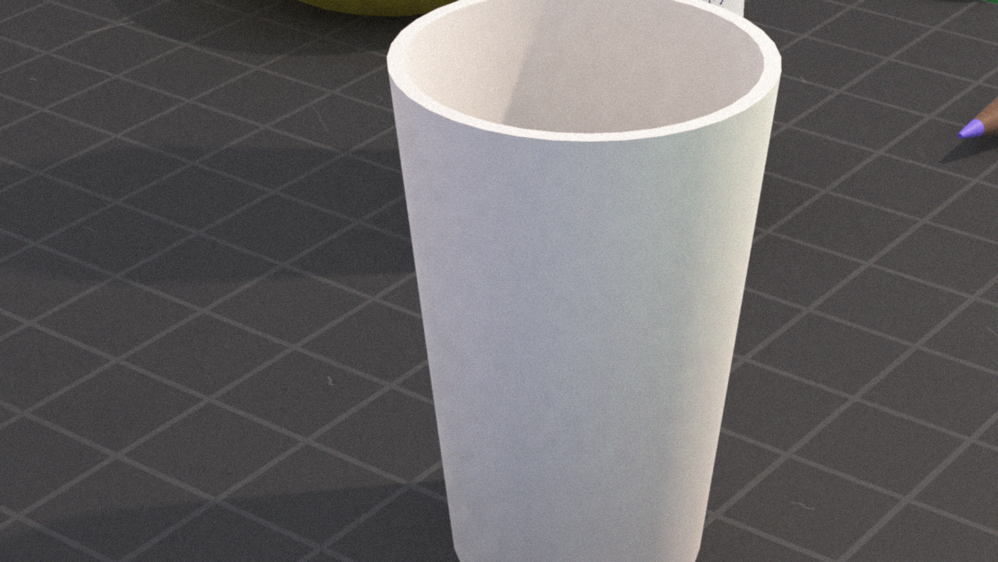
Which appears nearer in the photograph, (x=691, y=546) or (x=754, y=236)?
(x=691, y=546)

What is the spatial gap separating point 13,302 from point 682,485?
19.1 centimetres

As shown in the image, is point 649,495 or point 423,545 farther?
point 423,545

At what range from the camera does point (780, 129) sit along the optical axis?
649mm

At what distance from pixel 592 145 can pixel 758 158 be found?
0.039 meters

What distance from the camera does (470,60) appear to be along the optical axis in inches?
17.95

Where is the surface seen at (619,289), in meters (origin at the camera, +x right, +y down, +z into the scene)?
(0.021, 0.002, 0.417)

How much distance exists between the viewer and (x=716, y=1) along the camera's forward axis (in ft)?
1.835

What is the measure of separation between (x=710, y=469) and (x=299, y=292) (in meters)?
0.143

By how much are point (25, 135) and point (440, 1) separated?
0.129 metres

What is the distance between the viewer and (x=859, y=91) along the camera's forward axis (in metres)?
0.670

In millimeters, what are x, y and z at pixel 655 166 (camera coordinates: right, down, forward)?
(26, -19, 404)

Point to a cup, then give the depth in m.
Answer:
(581, 260), 0.413 m

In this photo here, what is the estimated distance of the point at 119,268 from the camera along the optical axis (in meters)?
0.580

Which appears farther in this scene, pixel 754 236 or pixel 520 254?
pixel 754 236

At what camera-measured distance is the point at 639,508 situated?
1.467 ft

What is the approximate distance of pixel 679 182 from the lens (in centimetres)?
40.8

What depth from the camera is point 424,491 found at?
495 mm
